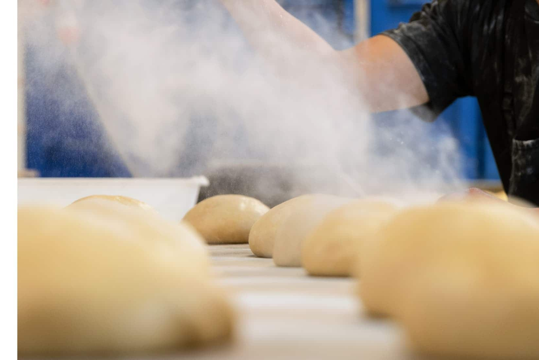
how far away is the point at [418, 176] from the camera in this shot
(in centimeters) 226.4 centimeters.
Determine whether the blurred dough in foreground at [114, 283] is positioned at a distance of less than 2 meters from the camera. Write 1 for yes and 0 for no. 1
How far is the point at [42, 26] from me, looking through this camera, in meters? 1.441 meters.
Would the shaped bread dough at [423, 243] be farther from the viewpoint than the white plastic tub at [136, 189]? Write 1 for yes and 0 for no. 0
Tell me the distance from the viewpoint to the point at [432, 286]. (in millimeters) 858 millimeters.
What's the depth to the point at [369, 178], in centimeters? 223.5 centimeters.
